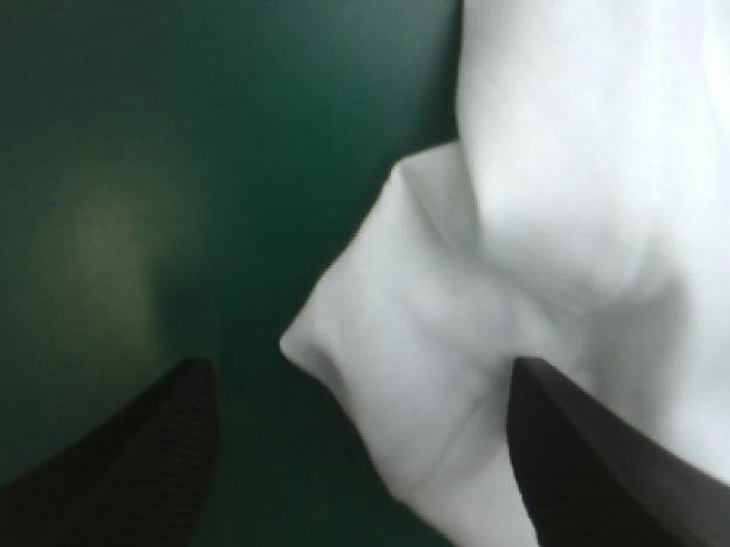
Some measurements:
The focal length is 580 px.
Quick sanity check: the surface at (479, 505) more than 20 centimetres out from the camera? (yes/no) no
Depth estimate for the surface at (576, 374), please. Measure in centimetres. 13.1 centimetres
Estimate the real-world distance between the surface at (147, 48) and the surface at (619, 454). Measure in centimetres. 11.0 centimetres
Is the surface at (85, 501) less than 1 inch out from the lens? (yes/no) no
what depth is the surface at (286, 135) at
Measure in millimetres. 120 millimetres
